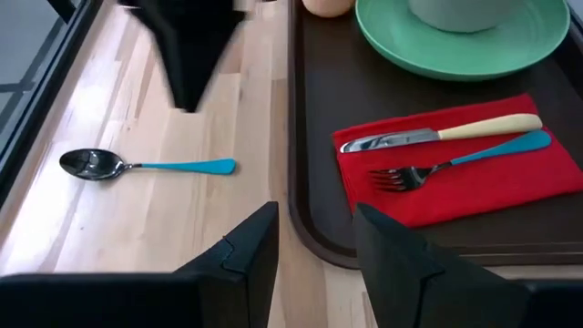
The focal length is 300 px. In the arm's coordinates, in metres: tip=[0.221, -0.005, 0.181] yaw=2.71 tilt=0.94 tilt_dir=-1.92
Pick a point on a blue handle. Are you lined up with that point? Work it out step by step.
Blue handle: pixel (535, 140)
Where the gripper would land if it went straight down: (329, 300)
Offset right in the picture ≈ 0.224 m
Offset up in the picture ≈ 0.147 m
Picture right, in the arm's axes = (cos(yaw), sin(yaw)) = (cos(2.71), sin(2.71)) = (-0.908, 0.418)
Picture up, in the arm's axes = (-sin(yaw), cos(yaw)) = (-0.418, -0.908)
Move = offset right * picture right + offset up * picture up = 0.224 * (-0.908, 0.418) + 0.147 * (-0.418, -0.908) = (-0.265, -0.040) m
New position = tip + move = (0.221, -0.005) + (-0.265, -0.040) = (-0.044, -0.045) m
Distance to move = sqrt((-0.265)^2 + (-0.040)^2) = 0.268 m
Lined up (within 0.02 m)? 0.268 >= 0.02, so no
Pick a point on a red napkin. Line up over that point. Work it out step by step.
Red napkin: pixel (488, 185)
Where the gripper would land if it went straight down: (329, 300)
Offset right in the picture ≈ 0.162 m
Offset up in the picture ≈ 0.099 m
Picture right, in the arm's axes = (cos(yaw), sin(yaw)) = (cos(2.71), sin(2.71)) = (-0.908, 0.418)
Picture up, in the arm's axes = (-sin(yaw), cos(yaw)) = (-0.418, -0.908)
Move = offset right * picture right + offset up * picture up = 0.162 * (-0.908, 0.418) + 0.099 * (-0.418, -0.908) = (-0.188, -0.022) m
New position = tip + move = (0.221, -0.005) + (-0.188, -0.022) = (0.033, -0.027) m
Distance to move = sqrt((-0.188)^2 + (-0.022)^2) = 0.189 m
Lined up before moving (within 0.02 m)? 0.189 >= 0.02, so no
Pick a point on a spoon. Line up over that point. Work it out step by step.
Spoon: pixel (94, 164)
Where the gripper would land if it went straight down: (329, 300)
Offset right in the picture ≈ -0.259 m
Offset up in the picture ≈ 0.143 m
Picture right, in the arm's axes = (cos(yaw), sin(yaw)) = (cos(2.71), sin(2.71)) = (-0.908, 0.418)
Picture up, in the arm's axes = (-sin(yaw), cos(yaw)) = (-0.418, -0.908)
Move = offset right * picture right + offset up * picture up = -0.259 * (-0.908, 0.418) + 0.143 * (-0.418, -0.908) = (0.175, -0.238) m
New position = tip + move = (0.221, -0.005) + (0.175, -0.238) = (0.396, -0.243) m
Distance to move = sqrt(0.175^2 + (-0.238)^2) = 0.295 m
Lined up before moving (within 0.02 m)? 0.295 >= 0.02, so no
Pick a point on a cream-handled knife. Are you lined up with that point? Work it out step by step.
Cream-handled knife: pixel (513, 123)
Where the gripper would land if it went straight down: (329, 300)
Offset right in the picture ≈ 0.207 m
Offset up in the picture ≈ 0.166 m
Picture right, in the arm's axes = (cos(yaw), sin(yaw)) = (cos(2.71), sin(2.71)) = (-0.908, 0.418)
Picture up, in the arm's axes = (-sin(yaw), cos(yaw)) = (-0.418, -0.908)
Move = offset right * picture right + offset up * picture up = 0.207 * (-0.908, 0.418) + 0.166 * (-0.418, -0.908) = (-0.257, -0.064) m
New position = tip + move = (0.221, -0.005) + (-0.257, -0.064) = (-0.036, -0.069) m
Distance to move = sqrt((-0.257)^2 + (-0.064)^2) = 0.265 m
Lined up (within 0.02 m)? 0.265 >= 0.02, so no
